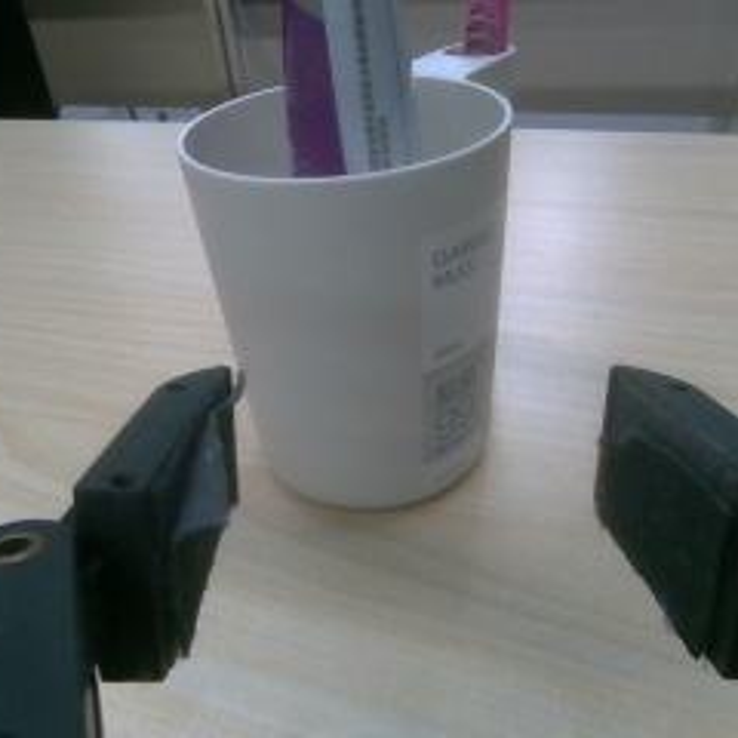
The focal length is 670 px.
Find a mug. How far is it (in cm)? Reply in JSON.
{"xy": [361, 290], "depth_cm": 13.9}
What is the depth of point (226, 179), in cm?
12.9
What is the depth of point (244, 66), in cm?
165.2
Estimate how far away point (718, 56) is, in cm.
135.8
